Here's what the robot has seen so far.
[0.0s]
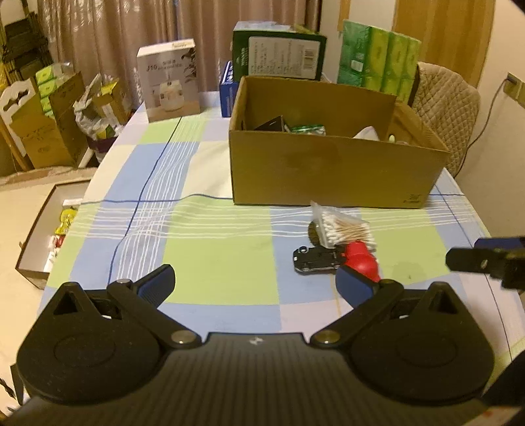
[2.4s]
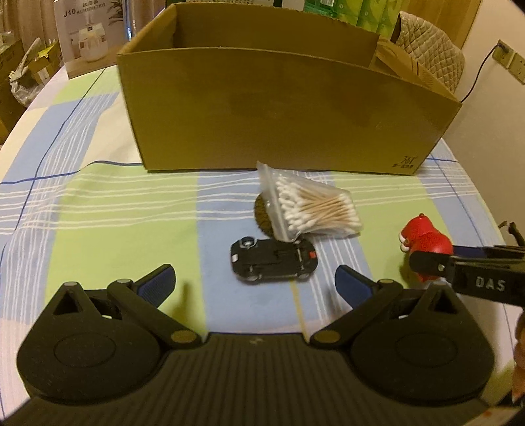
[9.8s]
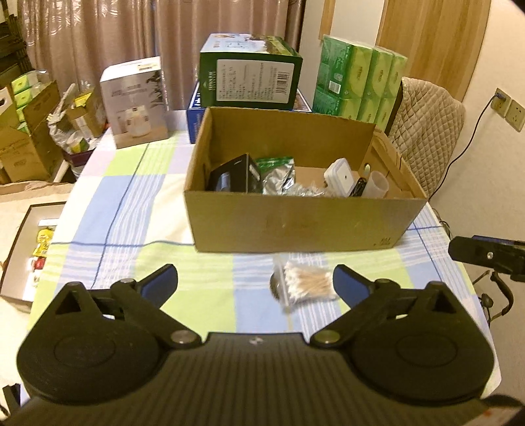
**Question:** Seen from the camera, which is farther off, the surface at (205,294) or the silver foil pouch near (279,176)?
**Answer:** silver foil pouch near (279,176)

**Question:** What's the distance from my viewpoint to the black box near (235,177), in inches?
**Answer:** 14.6

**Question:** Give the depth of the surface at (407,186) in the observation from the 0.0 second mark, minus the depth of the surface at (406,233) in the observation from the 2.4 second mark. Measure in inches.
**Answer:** 4.9

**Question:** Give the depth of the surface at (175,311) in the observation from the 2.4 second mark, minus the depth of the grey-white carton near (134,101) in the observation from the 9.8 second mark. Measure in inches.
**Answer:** -11.0

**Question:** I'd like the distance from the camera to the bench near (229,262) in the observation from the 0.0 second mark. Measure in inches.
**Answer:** 12.0

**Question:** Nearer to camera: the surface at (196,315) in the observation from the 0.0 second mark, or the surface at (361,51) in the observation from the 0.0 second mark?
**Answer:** surface at (196,315) in the observation from the 0.0 second mark

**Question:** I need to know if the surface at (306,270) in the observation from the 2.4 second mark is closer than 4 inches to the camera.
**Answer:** No.

